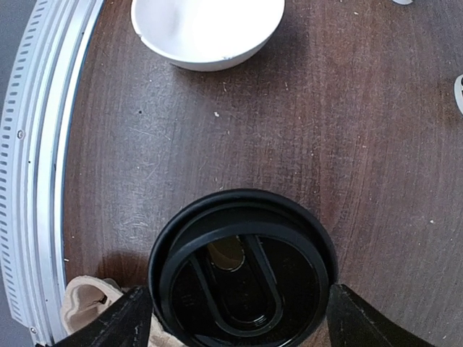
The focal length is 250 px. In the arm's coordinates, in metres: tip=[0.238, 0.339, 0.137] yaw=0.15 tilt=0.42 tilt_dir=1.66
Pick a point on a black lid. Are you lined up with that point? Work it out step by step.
Black lid: pixel (243, 267)
Going straight down, the gripper lands at: (238, 299)
Gap right in the image ≈ 0.002 m
Gap up in the image ≈ 0.016 m
Image right, in the arm's axes = (cos(yaw), sin(yaw)) = (cos(0.15), sin(0.15)) = (0.989, 0.149)
Image up, in the arm's axes = (-sin(yaw), cos(yaw)) = (-0.149, 0.989)
Move = gap right × image right + gap up × image up = 0.002 × (0.989, 0.149) + 0.016 × (-0.149, 0.989) = (0.000, 0.016) m
Goal = tip + move = (0.238, 0.339) + (0.000, 0.016) = (0.238, 0.355) m
Length of the move = √(0.000² + 0.016²) = 0.016 m
Lined up (within 0.02 m)? 0.016 < 0.02, so yes
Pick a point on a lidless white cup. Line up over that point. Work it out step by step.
Lidless white cup: pixel (201, 35)
Going straight down, the gripper lands at: (238, 299)
Gap right in the image ≈ -0.028 m
Gap up in the image ≈ 0.183 m
Image right, in the arm's axes = (cos(yaw), sin(yaw)) = (cos(0.15), sin(0.15)) = (0.989, 0.149)
Image up, in the arm's axes = (-sin(yaw), cos(yaw)) = (-0.149, 0.989)
Move = gap right × image right + gap up × image up = -0.028 × (0.989, 0.149) + 0.183 × (-0.149, 0.989) = (-0.055, 0.177) m
Goal = tip + move = (0.238, 0.339) + (-0.055, 0.177) = (0.183, 0.516) m
Length of the move = √((-0.055)² + 0.177²) = 0.185 m
Lined up to begin with (within 0.02 m)? 0.185 ≥ 0.02, so no
